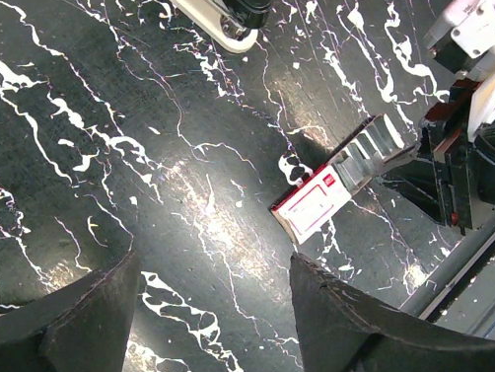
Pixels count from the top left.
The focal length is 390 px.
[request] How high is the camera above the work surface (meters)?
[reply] 0.320 m
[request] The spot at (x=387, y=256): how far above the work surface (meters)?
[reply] 0.000 m
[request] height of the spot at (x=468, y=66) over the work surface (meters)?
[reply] 0.161 m
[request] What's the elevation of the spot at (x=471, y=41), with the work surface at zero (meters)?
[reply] 0.170 m
